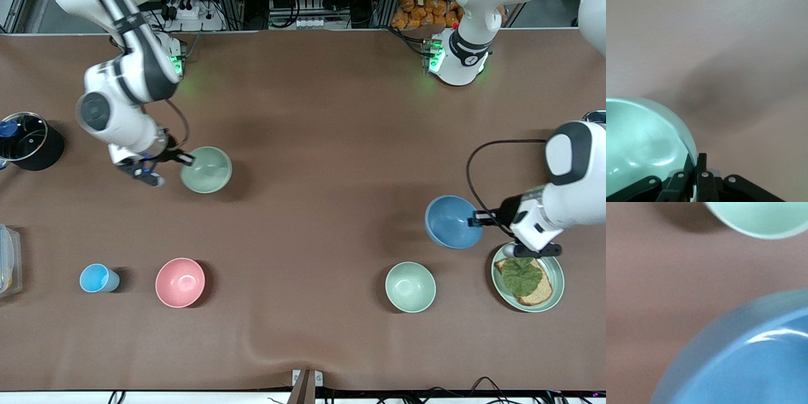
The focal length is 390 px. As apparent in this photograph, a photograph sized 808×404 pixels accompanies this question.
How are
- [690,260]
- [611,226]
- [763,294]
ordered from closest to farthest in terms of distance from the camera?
[611,226] → [690,260] → [763,294]

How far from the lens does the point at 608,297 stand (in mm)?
324

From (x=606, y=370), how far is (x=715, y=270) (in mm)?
135

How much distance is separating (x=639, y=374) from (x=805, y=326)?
222mm

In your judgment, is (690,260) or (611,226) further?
(690,260)

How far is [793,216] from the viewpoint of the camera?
32.3cm

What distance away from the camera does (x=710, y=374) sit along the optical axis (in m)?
0.169

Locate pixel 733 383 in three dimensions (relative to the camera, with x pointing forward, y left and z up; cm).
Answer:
(17.3, -1.1, -3.6)

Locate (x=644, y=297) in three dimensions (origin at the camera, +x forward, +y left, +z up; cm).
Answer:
(33.7, 5.6, 0.5)

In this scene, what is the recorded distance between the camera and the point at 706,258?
1.147ft

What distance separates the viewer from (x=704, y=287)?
1.171ft

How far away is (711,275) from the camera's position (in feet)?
1.169

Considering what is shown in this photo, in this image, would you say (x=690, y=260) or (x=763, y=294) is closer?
(x=690, y=260)

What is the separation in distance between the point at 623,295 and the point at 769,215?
141mm

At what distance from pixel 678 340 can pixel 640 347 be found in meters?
0.037

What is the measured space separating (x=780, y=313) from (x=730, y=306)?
0.842ft

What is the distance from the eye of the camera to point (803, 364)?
177mm

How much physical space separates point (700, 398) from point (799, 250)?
9.91 inches

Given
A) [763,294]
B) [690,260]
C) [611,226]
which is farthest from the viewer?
[763,294]

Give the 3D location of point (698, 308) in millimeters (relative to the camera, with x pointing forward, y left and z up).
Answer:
(360, 9, -5)

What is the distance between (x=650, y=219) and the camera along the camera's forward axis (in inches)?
12.64

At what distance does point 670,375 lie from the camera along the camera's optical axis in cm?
13.2
